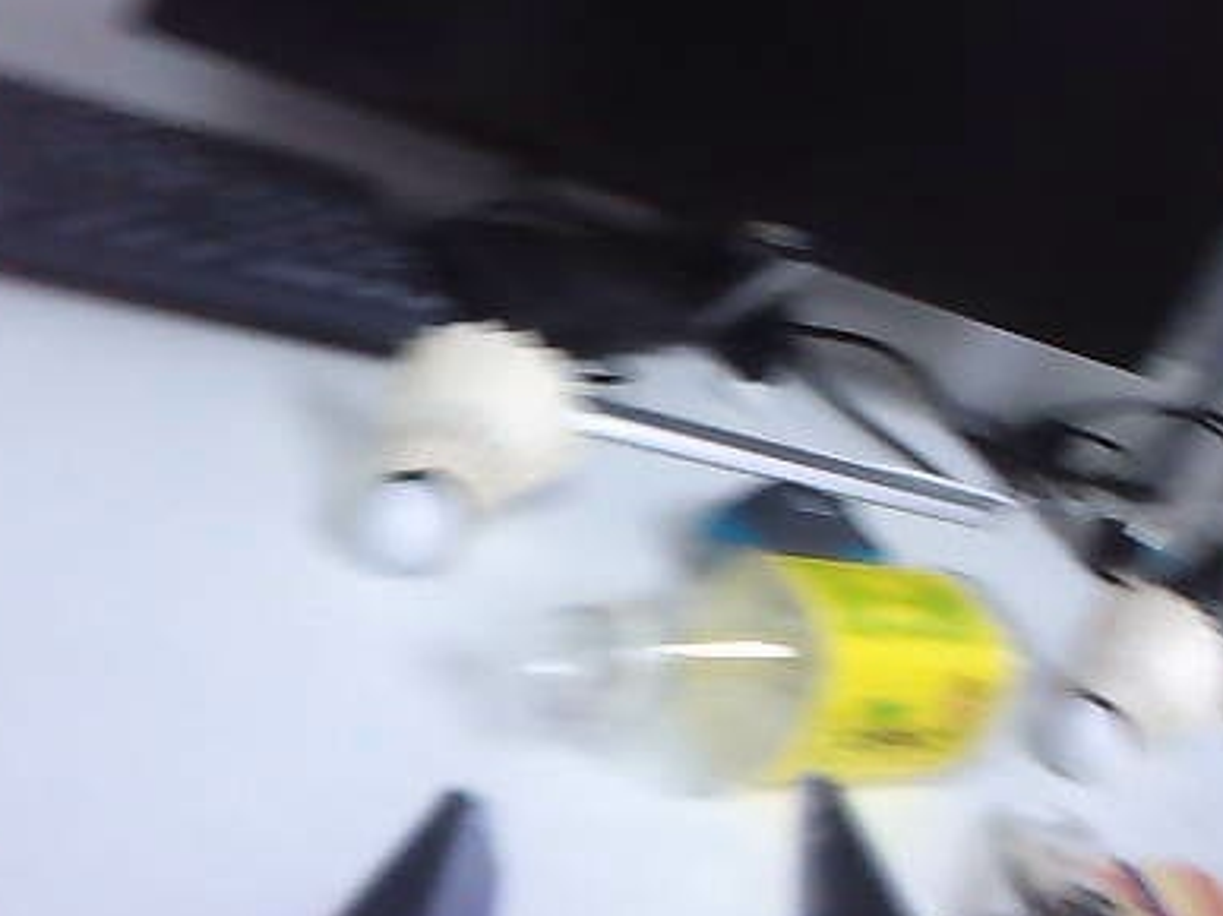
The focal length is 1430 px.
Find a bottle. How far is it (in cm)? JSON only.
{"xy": [785, 671], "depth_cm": 39.6}
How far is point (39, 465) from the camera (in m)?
0.387
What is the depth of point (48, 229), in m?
0.453
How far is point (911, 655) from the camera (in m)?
0.423
